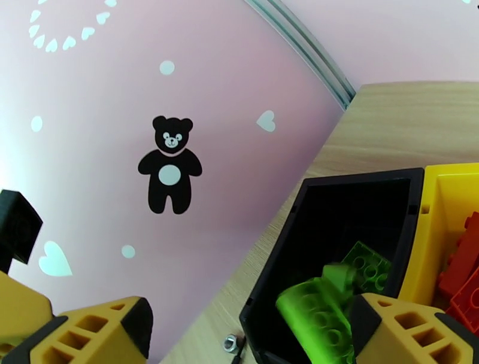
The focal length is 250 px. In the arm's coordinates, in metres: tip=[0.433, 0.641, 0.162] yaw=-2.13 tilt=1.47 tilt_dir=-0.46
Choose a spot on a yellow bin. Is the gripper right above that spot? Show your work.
Yellow bin: pixel (449, 200)
Spot straight below the gripper: (341, 346)
Error right in the image ≈ 0.110 m
Error up in the image ≈ 0.058 m
Image right, in the arm's axes = (cos(yaw), sin(yaw)) = (cos(-2.13), sin(-2.13)) = (-0.531, -0.848)
Image up, in the arm's axes = (-sin(yaw), cos(yaw)) = (0.848, -0.531)
Move = error right × image right + error up × image up = 0.110 × (-0.531, -0.848) + 0.058 × (0.848, -0.531) = (-0.009, -0.124) m
Target = tip + move = (0.433, 0.641) + (-0.009, -0.124) = (0.424, 0.517) m
Distance to move = √((-0.009)² + (-0.124)²) = 0.124 m
Lined up (within 0.02 m)? 0.124 ≥ 0.02, so no
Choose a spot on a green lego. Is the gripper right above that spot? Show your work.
Green lego: pixel (373, 268)
Spot straight below the gripper: (341, 346)
Error right in the image ≈ 0.029 m
Error up in the image ≈ 0.065 m
Image right, in the arm's axes = (cos(yaw), sin(yaw)) = (cos(-2.13), sin(-2.13)) = (-0.531, -0.848)
Image up, in the arm's axes = (-sin(yaw), cos(yaw)) = (0.848, -0.531)
Move = error right × image right + error up × image up = 0.029 × (-0.531, -0.848) + 0.065 × (0.848, -0.531) = (0.040, -0.059) m
Target = tip + move = (0.433, 0.641) + (0.040, -0.059) = (0.473, 0.582) m
Distance to move = √(0.040² + (-0.059)²) = 0.071 m
Lined up (within 0.02 m)? 0.071 ≥ 0.02, so no
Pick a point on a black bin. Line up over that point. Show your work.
Black bin: pixel (336, 211)
Spot straight below the gripper: (341, 346)
Error right in the image ≈ 0.018 m
Error up in the image ≈ 0.139 m
Image right, in the arm's axes = (cos(yaw), sin(yaw)) = (cos(-2.13), sin(-2.13)) = (-0.531, -0.848)
Image up, in the arm's axes = (-sin(yaw), cos(yaw)) = (0.848, -0.531)
Move = error right × image right + error up × image up = 0.018 × (-0.531, -0.848) + 0.139 × (0.848, -0.531) = (0.108, -0.089) m
Target = tip + move = (0.433, 0.641) + (0.108, -0.089) = (0.541, 0.552) m
Distance to move = √(0.108² + (-0.089)²) = 0.140 m
Already lined up (within 0.02 m)? 0.140 ≥ 0.02, so no
